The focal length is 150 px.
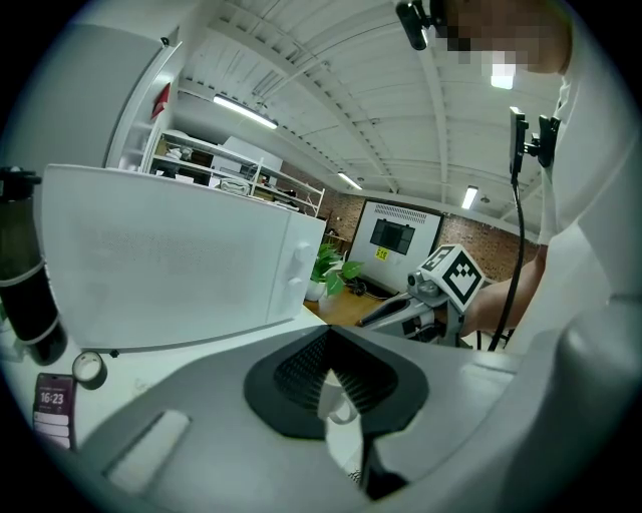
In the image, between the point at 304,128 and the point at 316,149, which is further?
the point at 316,149

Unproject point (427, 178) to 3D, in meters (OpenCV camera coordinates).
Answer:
(2.549, -1.890, 3.074)

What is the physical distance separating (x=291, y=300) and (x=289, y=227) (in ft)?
0.537

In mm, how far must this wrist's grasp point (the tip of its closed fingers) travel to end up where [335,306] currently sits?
471

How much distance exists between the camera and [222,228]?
181mm

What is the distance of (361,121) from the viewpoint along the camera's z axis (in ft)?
6.852

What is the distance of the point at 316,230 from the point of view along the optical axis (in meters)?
0.309

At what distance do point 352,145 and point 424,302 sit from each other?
384.0cm

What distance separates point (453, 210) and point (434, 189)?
81.8 cm

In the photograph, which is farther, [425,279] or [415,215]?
[415,215]

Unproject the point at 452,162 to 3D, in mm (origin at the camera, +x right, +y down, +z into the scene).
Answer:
(2475, -1787, 2116)

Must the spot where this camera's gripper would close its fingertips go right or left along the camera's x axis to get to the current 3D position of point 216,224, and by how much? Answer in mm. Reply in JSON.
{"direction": "left", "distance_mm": 151}

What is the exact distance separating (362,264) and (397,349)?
0.418 meters

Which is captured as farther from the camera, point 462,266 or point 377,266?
point 377,266

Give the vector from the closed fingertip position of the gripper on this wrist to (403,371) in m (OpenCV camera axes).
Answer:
(0.024, -0.007, -0.062)

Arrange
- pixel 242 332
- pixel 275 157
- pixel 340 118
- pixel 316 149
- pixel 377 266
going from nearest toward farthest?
1. pixel 242 332
2. pixel 377 266
3. pixel 340 118
4. pixel 316 149
5. pixel 275 157

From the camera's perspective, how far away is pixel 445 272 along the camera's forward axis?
0.159 metres

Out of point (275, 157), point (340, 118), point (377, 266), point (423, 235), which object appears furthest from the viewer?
point (275, 157)

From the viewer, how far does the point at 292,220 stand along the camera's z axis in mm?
260

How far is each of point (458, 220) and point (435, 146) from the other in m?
2.522

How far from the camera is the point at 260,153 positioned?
3674 mm

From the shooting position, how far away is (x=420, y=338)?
7.95 inches

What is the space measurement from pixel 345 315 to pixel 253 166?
3572 millimetres

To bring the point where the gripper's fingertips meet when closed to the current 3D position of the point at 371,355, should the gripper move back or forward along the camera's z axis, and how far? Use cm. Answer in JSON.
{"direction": "back", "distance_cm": 4.5}

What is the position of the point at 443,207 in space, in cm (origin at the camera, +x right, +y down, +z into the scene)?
(340.4, -135.5, 355.7)

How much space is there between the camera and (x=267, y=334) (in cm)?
29.4

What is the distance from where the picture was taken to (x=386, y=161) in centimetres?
314.2
